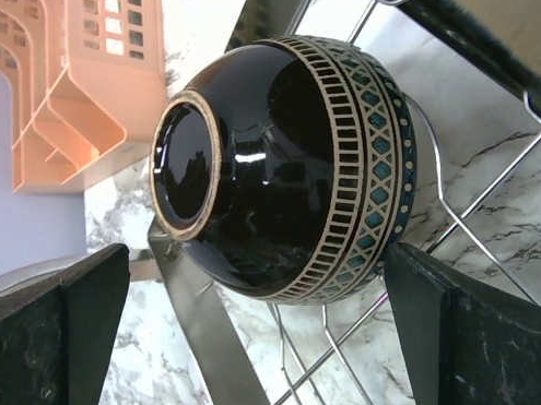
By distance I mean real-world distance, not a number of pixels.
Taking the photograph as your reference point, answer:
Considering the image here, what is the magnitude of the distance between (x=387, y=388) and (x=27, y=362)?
0.582 feet

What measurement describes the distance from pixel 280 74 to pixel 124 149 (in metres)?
0.322

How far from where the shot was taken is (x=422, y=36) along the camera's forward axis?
0.199 metres

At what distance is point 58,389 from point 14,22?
61.6cm

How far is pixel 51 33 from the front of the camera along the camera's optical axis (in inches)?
17.17

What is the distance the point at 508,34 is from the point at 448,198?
137mm

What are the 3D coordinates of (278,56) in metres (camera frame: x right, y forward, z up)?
(0.002, 0.135, 0.046)

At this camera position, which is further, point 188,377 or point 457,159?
point 188,377

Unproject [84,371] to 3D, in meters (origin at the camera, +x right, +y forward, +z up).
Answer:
(-0.049, 0.113, -0.044)

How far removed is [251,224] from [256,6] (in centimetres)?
10.6

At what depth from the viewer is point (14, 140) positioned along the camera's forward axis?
620mm

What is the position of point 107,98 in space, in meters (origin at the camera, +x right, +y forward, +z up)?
(-0.144, 0.379, 0.092)

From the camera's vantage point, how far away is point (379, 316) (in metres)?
0.219

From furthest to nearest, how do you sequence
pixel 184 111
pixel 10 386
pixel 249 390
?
pixel 249 390 > pixel 184 111 > pixel 10 386

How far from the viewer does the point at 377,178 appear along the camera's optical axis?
12.6 cm

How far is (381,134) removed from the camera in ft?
0.415

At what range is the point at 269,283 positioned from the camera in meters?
0.138

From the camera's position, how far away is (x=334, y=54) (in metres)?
0.135

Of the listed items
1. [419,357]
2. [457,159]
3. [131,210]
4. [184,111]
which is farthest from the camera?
[131,210]

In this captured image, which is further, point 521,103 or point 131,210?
point 131,210

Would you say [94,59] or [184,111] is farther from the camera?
[94,59]

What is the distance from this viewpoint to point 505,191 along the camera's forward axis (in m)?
0.170

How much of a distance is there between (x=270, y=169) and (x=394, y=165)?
3.7 cm
